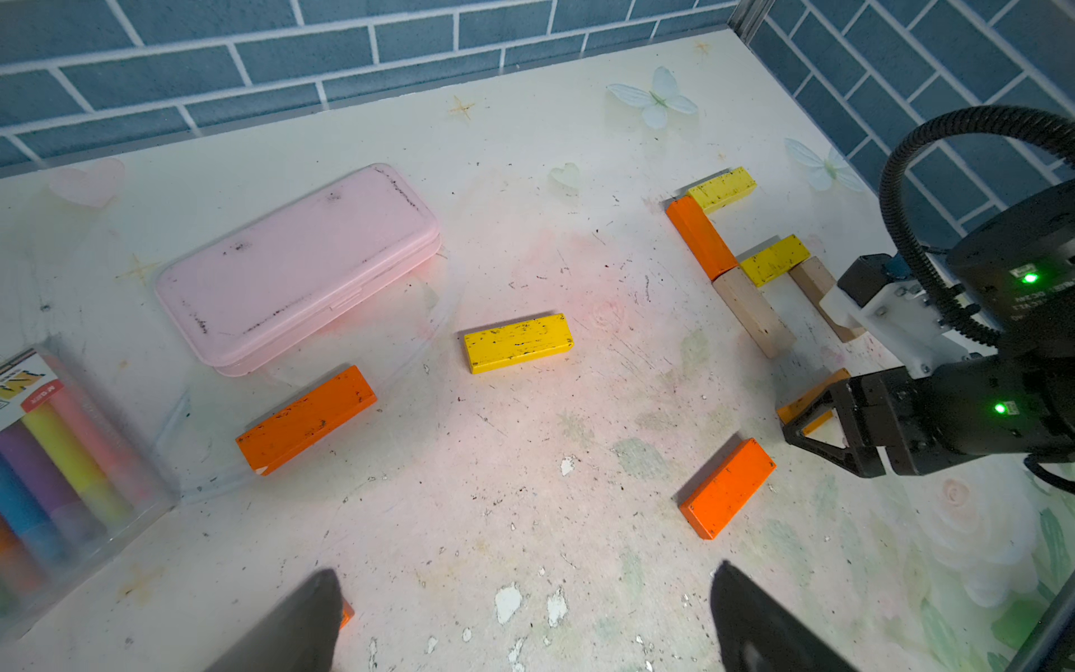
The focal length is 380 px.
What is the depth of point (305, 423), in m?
0.266
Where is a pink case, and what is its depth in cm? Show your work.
Position in the image: (274, 281)
Endpoints: (270, 214), (333, 318)
Apparent size = √((333 - 270)² + (318 - 214)²) = 122 px
Physical size ≈ 9.2 cm
Distance from the camera = focal length × physical size / apparent size = 380 × 9.2 / 122 = 28.7 cm
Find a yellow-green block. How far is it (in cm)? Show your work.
Position in the image: (513, 344)
Endpoints: (468, 355), (569, 330)
Apparent size = √((569 - 468)² + (355 - 330)²) = 104 px
Physical size ≈ 8.7 cm
Distance from the camera = focal length × physical size / apparent size = 380 × 8.7 / 104 = 31.8 cm
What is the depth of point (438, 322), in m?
0.320
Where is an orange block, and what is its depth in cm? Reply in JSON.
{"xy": [711, 507], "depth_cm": 29.5}
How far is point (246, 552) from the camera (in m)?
0.246
